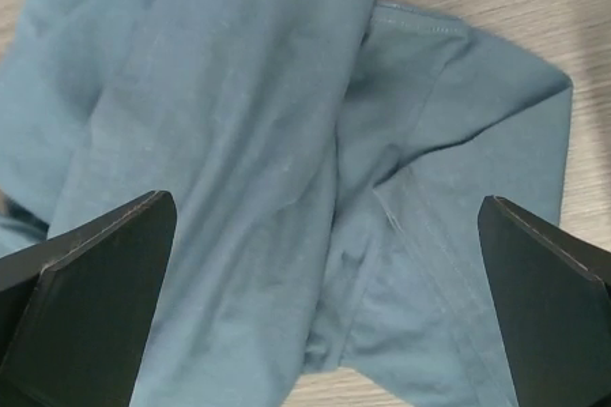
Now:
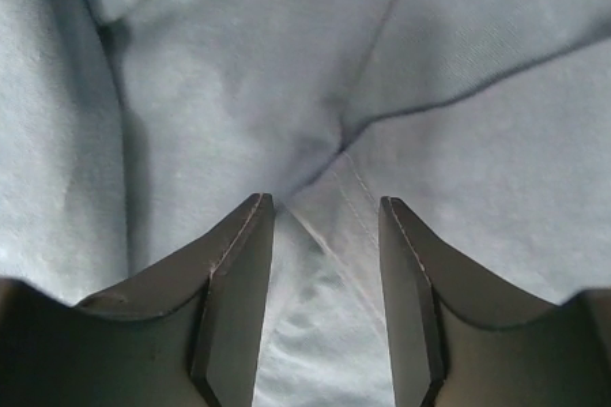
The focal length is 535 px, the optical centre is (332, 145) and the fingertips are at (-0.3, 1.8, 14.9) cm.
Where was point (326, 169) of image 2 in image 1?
[392, 176]
